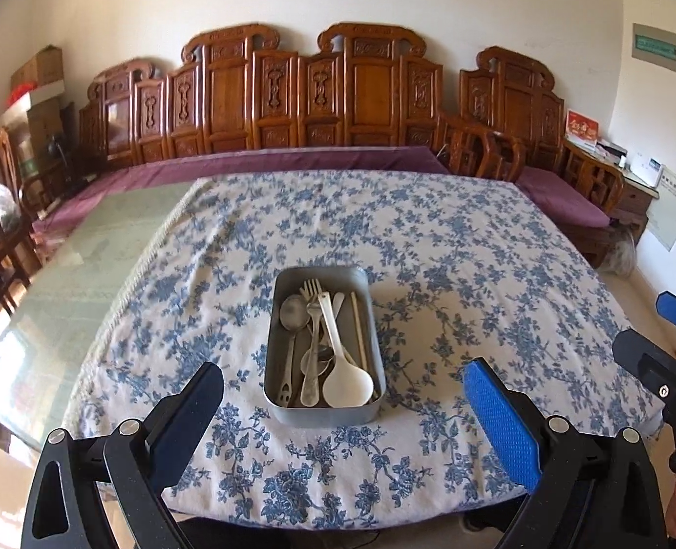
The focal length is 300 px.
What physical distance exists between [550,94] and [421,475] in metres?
1.91

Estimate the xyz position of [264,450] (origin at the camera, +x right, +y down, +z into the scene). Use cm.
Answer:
(-7.9, 18.6, 27.3)

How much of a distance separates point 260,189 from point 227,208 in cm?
10.3

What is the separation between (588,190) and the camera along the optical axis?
1.11 meters

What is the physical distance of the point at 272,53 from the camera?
3.722 feet

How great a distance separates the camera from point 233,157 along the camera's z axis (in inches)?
49.99

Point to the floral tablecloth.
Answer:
(467, 264)

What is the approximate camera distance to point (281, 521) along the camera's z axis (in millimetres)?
214

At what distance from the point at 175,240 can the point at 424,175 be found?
2.252 feet

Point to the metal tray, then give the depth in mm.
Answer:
(324, 415), 271 mm

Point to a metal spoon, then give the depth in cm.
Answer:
[295, 314], 39.6 cm

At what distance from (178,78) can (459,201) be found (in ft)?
4.88

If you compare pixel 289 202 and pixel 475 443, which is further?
pixel 289 202

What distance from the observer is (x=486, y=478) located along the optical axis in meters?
0.24

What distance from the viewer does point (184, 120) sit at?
4.144 ft

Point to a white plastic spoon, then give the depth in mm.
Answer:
[345, 376], 325 mm

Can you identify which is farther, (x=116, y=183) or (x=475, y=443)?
(x=116, y=183)

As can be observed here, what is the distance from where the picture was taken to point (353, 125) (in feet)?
4.34

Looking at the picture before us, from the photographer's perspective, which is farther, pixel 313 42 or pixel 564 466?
pixel 313 42

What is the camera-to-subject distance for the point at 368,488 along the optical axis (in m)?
0.24

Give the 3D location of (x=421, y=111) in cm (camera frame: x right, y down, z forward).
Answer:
(40.6, -80.5, 128.7)
